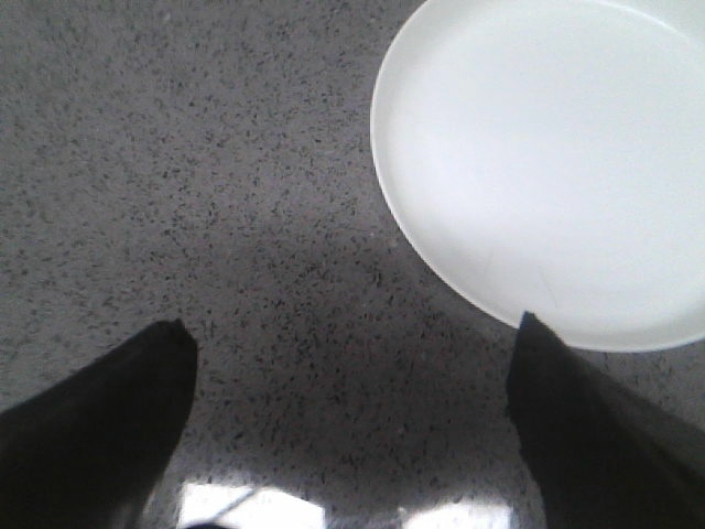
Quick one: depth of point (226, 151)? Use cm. 25.4 cm
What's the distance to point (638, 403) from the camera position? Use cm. 8.6 cm
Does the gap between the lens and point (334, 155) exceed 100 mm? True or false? true
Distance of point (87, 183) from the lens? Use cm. 25.2 cm
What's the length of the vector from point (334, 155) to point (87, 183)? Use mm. 115 mm
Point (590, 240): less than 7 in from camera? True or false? false
